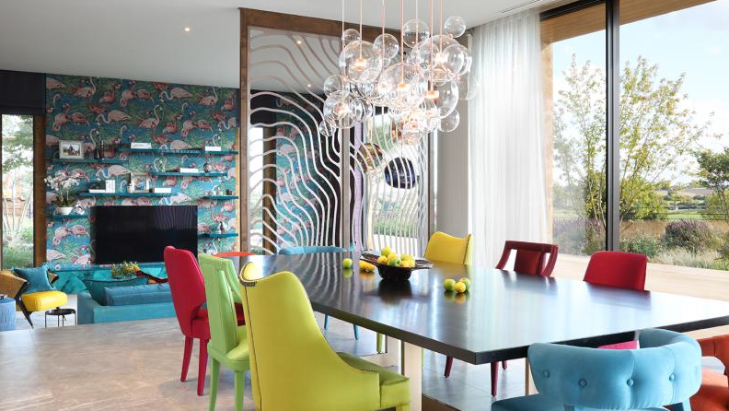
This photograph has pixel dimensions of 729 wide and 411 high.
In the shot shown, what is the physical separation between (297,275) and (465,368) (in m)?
1.56

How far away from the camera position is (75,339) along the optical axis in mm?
5245

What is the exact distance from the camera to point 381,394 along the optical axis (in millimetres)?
2416

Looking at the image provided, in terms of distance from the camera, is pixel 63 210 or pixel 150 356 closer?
pixel 150 356

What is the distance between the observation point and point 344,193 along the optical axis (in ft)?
22.1

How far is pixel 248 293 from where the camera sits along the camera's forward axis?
237 centimetres

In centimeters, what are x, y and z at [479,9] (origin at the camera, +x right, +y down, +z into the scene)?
(109, -186, 621)

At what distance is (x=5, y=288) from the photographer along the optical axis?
767cm

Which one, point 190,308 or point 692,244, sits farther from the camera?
point 692,244

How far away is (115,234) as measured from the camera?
998 centimetres

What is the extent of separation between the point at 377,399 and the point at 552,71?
4772 mm

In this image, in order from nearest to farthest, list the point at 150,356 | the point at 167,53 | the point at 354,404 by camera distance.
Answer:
the point at 354,404
the point at 150,356
the point at 167,53

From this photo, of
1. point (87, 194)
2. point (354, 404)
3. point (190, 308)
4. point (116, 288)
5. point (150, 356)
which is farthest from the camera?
point (87, 194)

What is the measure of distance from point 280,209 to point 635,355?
985 cm

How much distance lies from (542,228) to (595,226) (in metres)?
0.49

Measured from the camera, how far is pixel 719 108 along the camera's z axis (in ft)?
16.7

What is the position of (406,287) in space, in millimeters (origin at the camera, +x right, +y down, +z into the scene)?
(203, 395, 3190)

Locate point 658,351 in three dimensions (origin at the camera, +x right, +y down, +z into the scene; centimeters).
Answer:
(72, 36, 160)

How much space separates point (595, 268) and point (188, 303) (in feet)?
7.55

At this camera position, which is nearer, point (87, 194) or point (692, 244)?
point (692, 244)

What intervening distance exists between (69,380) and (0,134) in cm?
649

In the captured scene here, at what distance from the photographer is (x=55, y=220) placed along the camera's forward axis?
9623 mm

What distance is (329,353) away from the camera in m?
2.28
